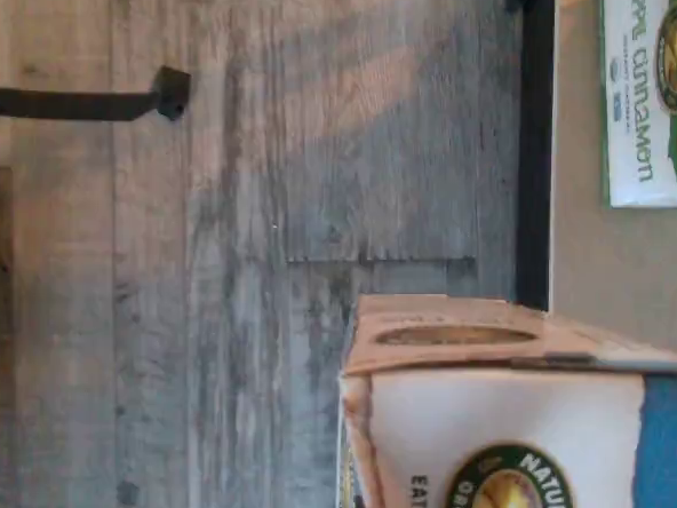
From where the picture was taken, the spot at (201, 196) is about 18.7 inches away.
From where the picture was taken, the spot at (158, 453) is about 18.6 inches away.
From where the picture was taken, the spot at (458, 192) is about 19.0 inches away.
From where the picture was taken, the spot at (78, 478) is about 18.5 inches away.
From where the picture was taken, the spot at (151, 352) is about 18.6 inches away.
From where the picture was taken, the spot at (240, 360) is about 18.7 inches away.
